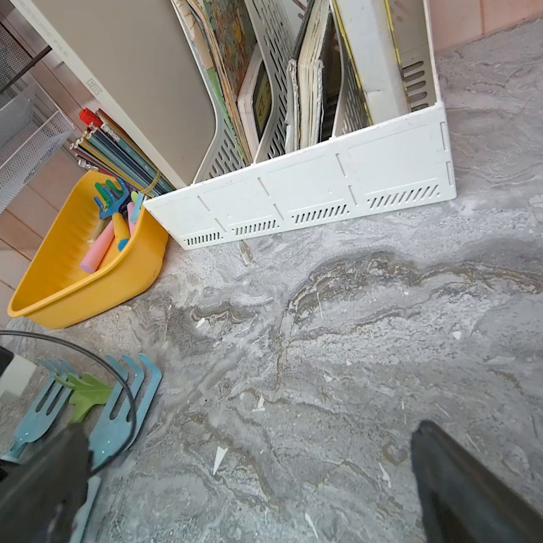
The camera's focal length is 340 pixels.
If the camera had to dodge the yellow storage box near (x=59, y=295), which way should it dodge, right or left?
right

For the slowest grab of the white file organizer near (x=381, y=169), should the gripper parked at the left or right edge of the picture be used?
left

